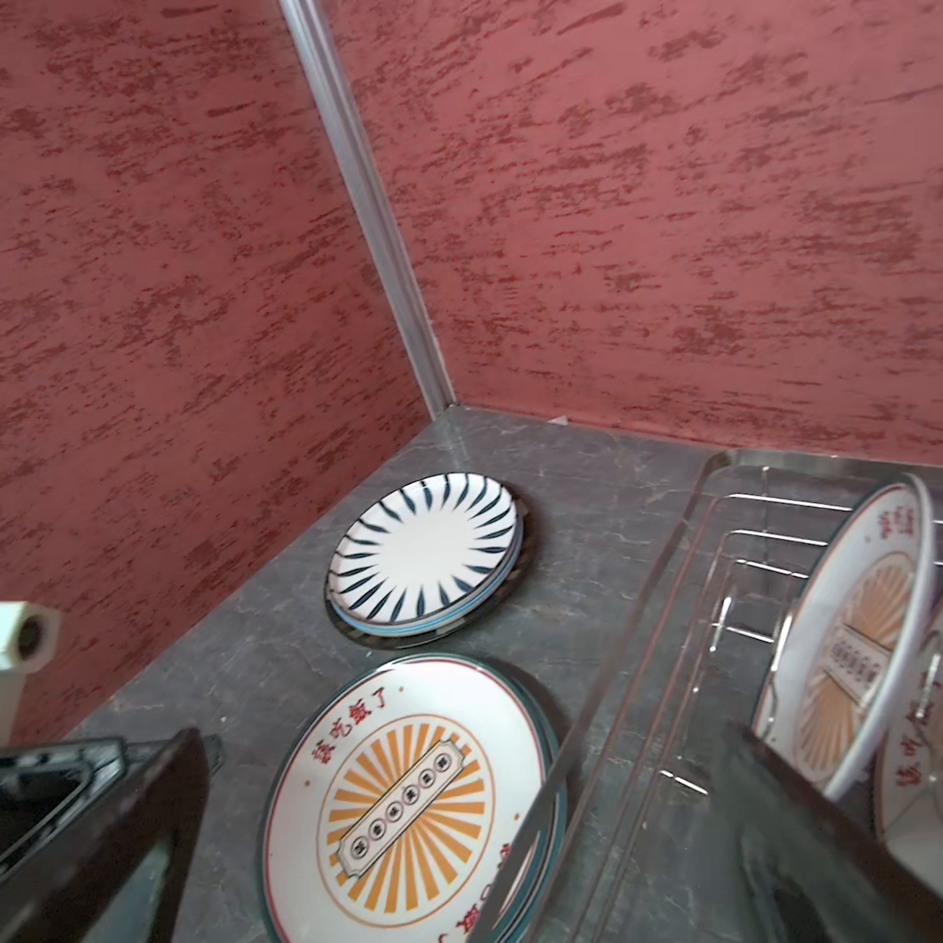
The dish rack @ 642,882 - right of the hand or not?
yes
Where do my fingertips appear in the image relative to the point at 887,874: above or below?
above
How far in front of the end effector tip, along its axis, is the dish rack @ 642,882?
10.2 centimetres
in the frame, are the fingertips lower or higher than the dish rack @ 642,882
higher
